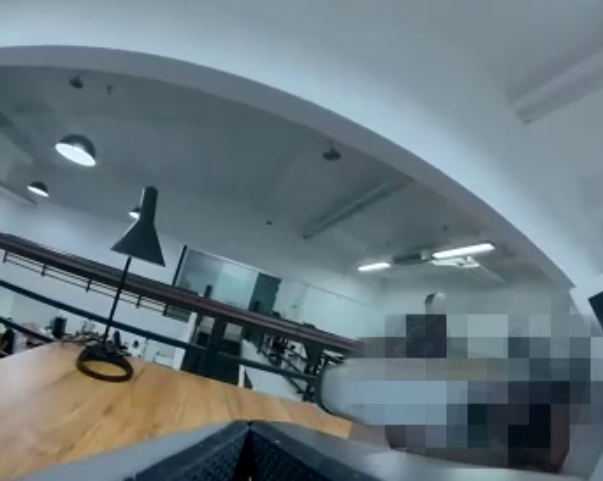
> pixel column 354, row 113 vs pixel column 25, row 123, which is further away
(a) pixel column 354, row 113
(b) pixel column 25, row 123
(b)
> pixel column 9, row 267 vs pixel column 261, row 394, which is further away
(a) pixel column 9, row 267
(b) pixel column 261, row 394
(a)
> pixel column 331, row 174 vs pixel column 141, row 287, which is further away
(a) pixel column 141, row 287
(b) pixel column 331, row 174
(b)
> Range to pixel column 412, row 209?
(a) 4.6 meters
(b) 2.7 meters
(a)
